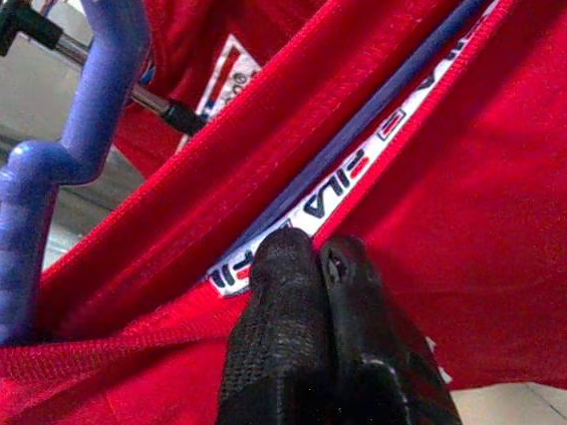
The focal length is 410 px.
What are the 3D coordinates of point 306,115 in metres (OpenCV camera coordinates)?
(0.006, -0.025, 0.105)

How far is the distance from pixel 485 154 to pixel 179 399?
0.355ft

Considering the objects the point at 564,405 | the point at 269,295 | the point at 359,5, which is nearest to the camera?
the point at 269,295

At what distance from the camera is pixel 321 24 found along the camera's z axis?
94mm

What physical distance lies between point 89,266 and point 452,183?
95 mm

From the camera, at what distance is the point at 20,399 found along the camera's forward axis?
99 mm

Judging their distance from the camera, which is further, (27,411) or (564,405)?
(564,405)

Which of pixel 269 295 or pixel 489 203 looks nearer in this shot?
pixel 269 295

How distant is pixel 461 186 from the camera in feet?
0.358

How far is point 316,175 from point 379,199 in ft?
0.059

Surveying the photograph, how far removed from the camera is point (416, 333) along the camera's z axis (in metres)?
0.070

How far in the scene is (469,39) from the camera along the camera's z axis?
9.8 cm

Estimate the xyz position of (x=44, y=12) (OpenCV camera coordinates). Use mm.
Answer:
(-247, -207, 420)

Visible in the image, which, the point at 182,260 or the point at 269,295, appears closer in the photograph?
the point at 269,295

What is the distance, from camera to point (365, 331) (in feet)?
0.204

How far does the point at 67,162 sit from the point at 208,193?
0.035 m

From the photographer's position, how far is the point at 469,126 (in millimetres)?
106

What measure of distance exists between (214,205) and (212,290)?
0.023 m

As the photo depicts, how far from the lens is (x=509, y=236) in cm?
11.4

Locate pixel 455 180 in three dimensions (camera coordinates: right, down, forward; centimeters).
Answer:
(4.6, -0.8, 10.9)

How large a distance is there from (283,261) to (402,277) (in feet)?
0.162

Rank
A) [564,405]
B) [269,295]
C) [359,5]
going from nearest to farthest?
1. [269,295]
2. [359,5]
3. [564,405]

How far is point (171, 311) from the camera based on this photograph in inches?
4.26
